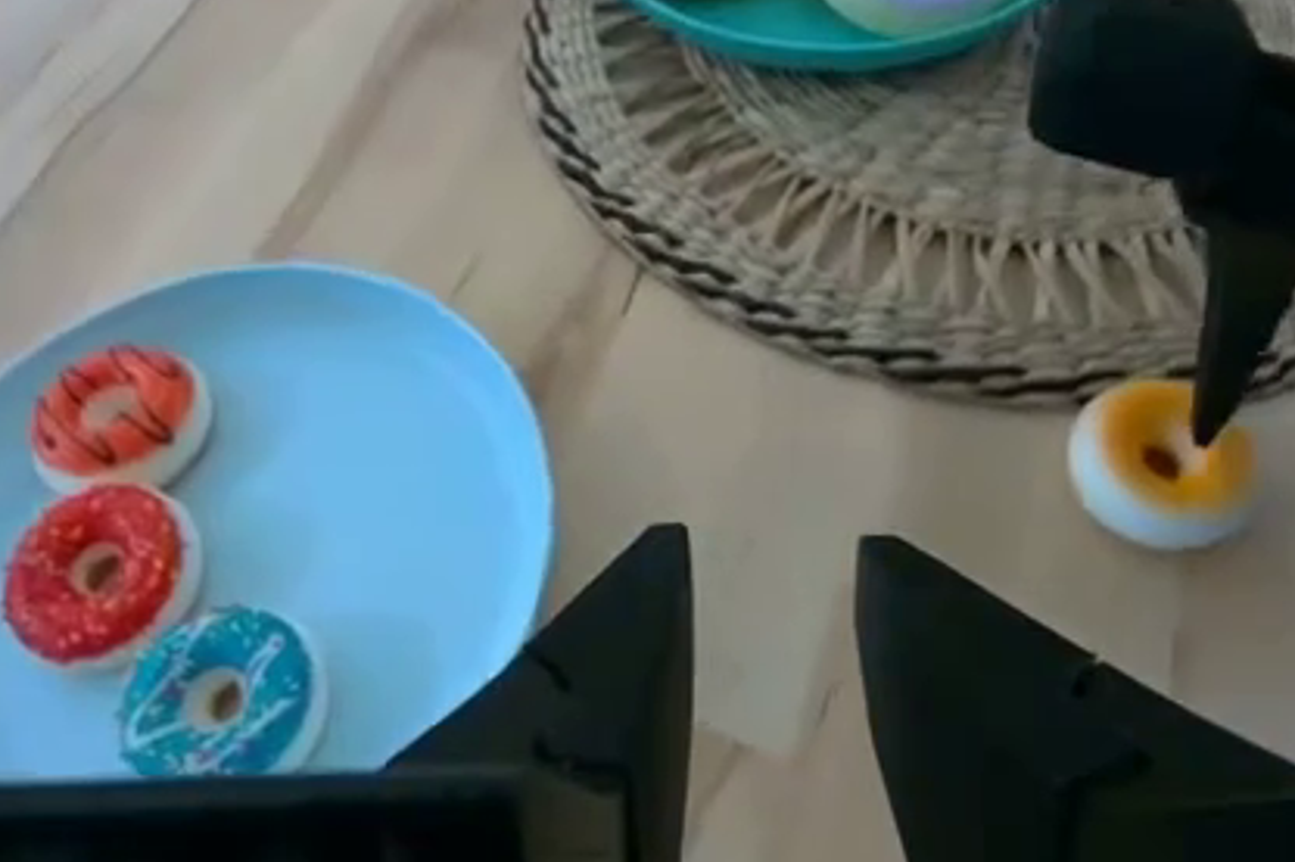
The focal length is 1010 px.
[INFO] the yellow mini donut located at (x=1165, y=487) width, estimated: 2 inches
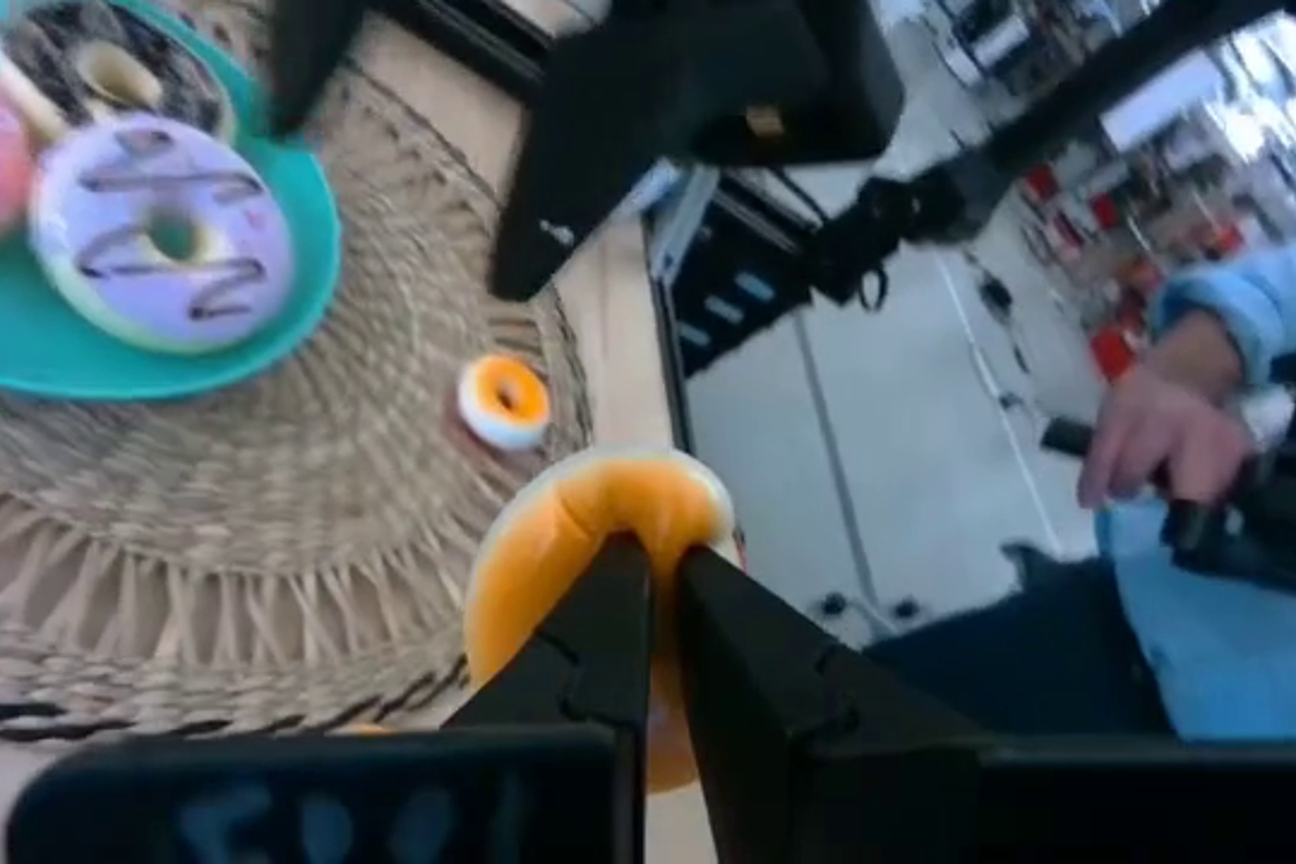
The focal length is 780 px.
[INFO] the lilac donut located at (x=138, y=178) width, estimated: 3 inches
